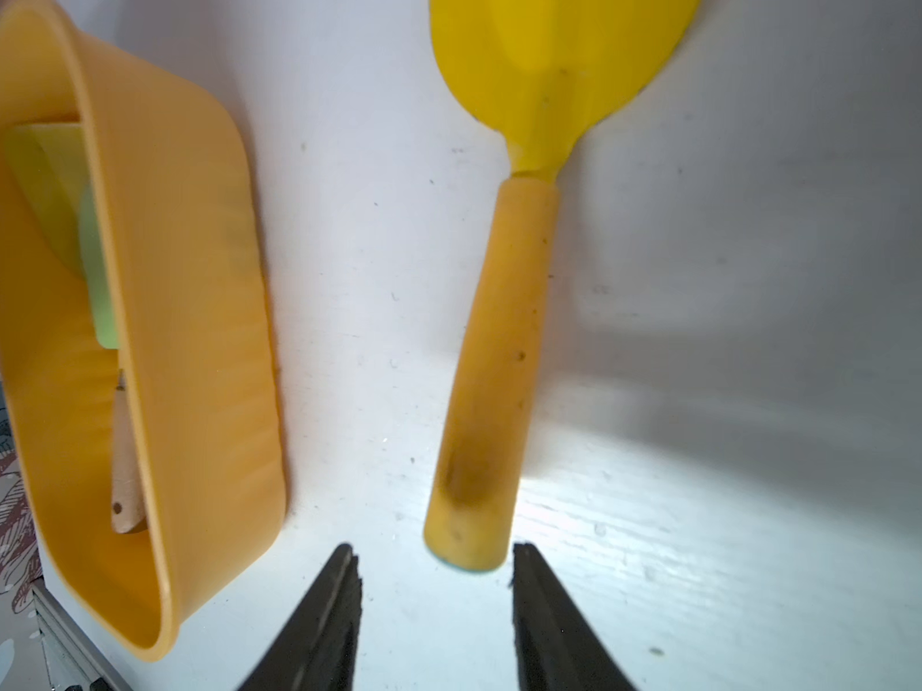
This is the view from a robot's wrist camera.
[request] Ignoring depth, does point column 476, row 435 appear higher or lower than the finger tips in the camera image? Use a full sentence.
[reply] Point column 476, row 435 is higher in the camera image.
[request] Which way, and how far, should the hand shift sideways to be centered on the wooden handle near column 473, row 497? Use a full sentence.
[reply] Lining my fingers up with the wooden handle near column 473, row 497 takes a sideways move of 11 millimetres right.
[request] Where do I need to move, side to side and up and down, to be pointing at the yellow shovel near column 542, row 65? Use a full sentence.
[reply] Before approaching the yellow shovel near column 542, row 65, the arm must first move 29 millimetres right and 103 millimetres up.
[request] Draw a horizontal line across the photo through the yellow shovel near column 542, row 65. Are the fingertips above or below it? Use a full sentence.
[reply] In the photo, the fingertips are below the yellow shovel near column 542, row 65.
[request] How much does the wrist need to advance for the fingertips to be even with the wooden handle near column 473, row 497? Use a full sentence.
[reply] The fingertips would come level with the wooden handle near column 473, row 497 after a forward move of 12 millimetres.
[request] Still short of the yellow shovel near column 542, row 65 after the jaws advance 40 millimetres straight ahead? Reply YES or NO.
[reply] YES
